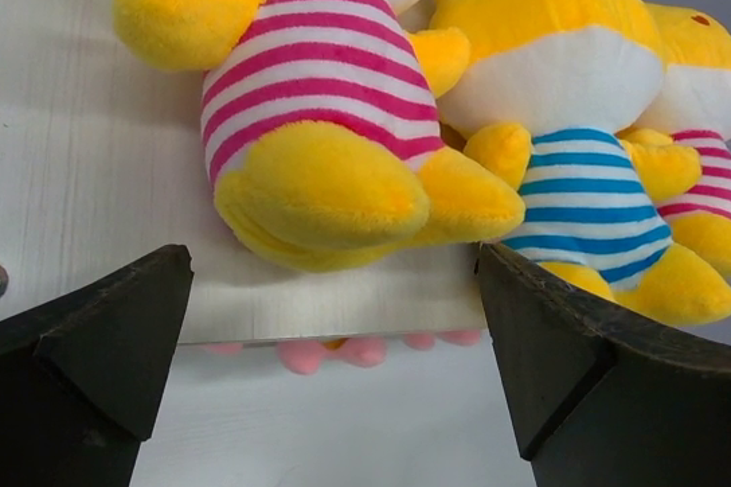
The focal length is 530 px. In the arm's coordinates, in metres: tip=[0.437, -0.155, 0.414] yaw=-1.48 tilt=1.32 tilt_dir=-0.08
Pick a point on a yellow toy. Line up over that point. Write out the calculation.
Yellow toy: pixel (702, 106)
Going straight down, the gripper lands at: (333, 251)
Offset right in the image ≈ 0.228 m
Offset up in the image ≈ 0.114 m
Image right, in the arm's axes = (cos(yaw), sin(yaw)) = (cos(-1.48), sin(-1.48)) = (0.091, -0.996)
Image up, in the arm's axes = (-sin(yaw), cos(yaw)) = (0.996, 0.091)
Move = offset right × image right + offset up × image up = 0.228 × (0.091, -0.996) + 0.114 × (0.996, 0.091) = (0.134, -0.217) m
Target = tip + move = (0.437, -0.155) + (0.134, -0.217) = (0.571, -0.372) m
Distance to move = √(0.134² + (-0.217)²) = 0.255 m
Lined up before moving (within 0.02 m)? 0.255 ≥ 0.02, so no
